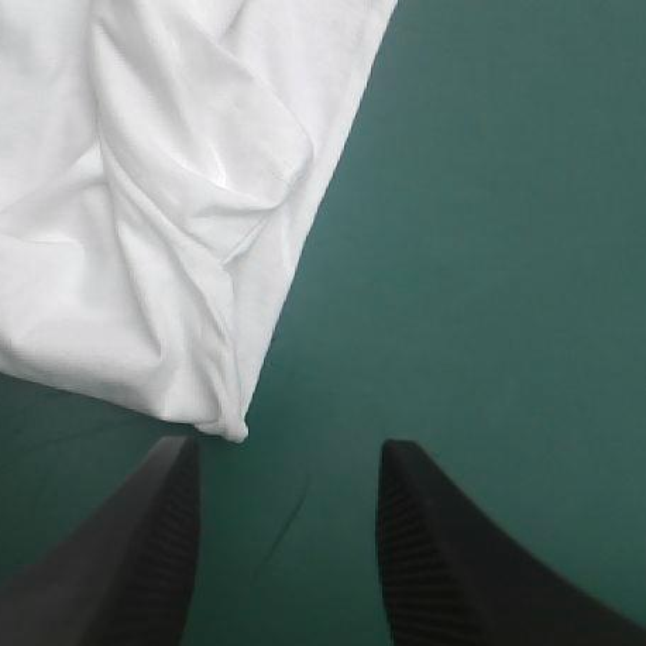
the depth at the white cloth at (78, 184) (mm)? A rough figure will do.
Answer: 292
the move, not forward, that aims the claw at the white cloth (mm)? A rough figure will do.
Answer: 87 left; 18 up
